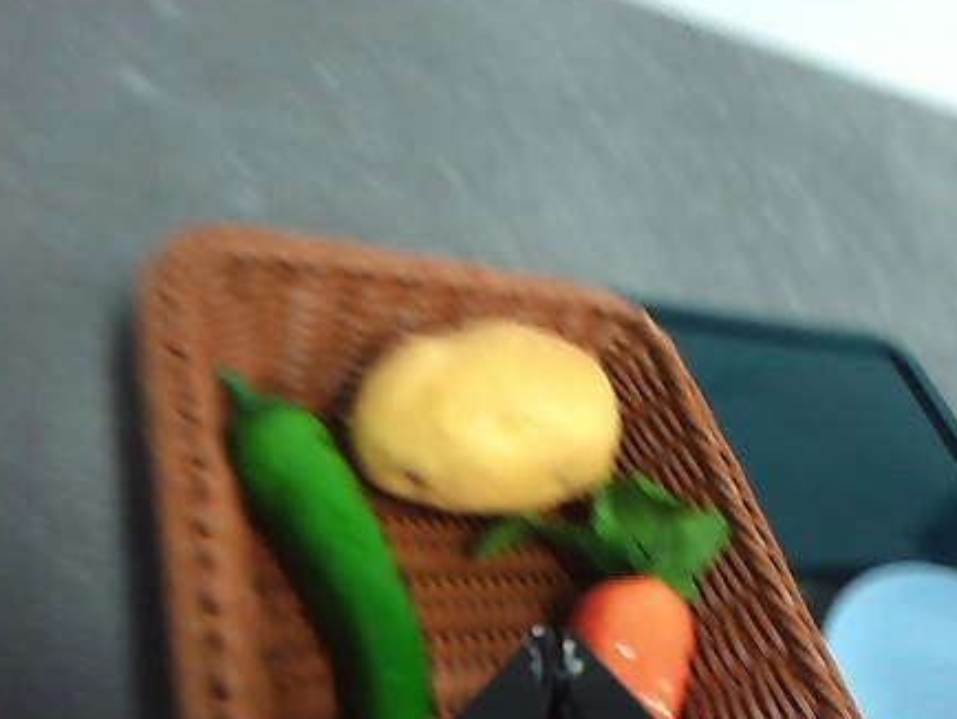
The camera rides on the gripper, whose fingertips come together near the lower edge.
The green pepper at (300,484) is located 18.6 cm from the end effector's fingertips.
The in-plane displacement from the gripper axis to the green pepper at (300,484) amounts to 7.5 cm left and 3.6 cm down.
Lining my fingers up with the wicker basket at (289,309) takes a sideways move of 8.8 cm left.
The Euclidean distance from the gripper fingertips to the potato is 19.1 cm.
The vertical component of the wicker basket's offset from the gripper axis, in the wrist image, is 0.3 cm up.
